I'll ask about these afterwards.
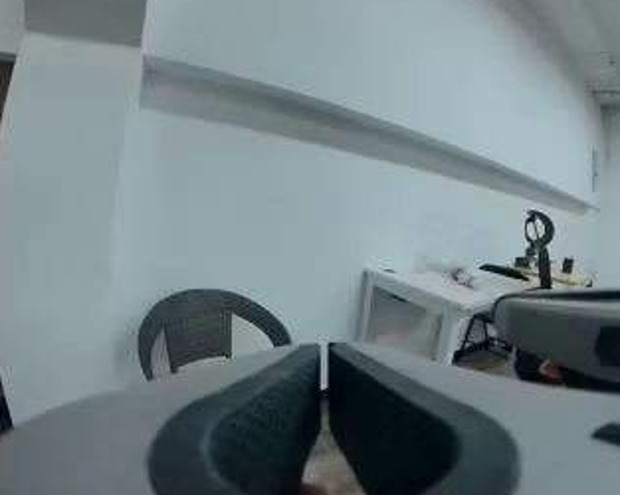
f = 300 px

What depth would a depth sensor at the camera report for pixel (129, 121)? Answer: I'd estimate 0.83 m.
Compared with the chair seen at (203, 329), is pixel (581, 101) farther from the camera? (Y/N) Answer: Y
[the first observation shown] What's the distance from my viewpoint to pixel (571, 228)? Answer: It's roughly 3.05 m from the lens.
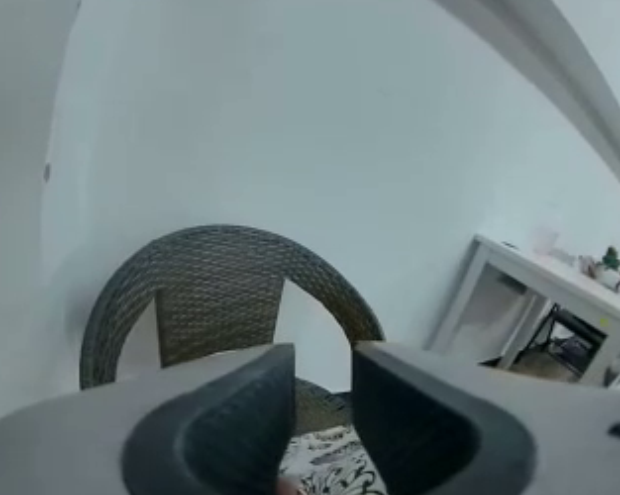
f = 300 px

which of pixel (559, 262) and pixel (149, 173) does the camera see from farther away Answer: Pixel (559, 262) lies farther out.
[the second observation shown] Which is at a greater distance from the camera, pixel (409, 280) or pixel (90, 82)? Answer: Pixel (409, 280) is the farther one.
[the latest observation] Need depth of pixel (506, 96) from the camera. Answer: 0.77 m or so.
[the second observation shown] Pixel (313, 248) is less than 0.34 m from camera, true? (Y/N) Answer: N
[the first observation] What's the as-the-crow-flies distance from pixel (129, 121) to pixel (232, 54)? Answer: It's about 0.43 m.
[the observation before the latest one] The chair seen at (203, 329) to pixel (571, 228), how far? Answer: roughly 4.19 m
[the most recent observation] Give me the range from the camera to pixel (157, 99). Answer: Close to 0.48 m.
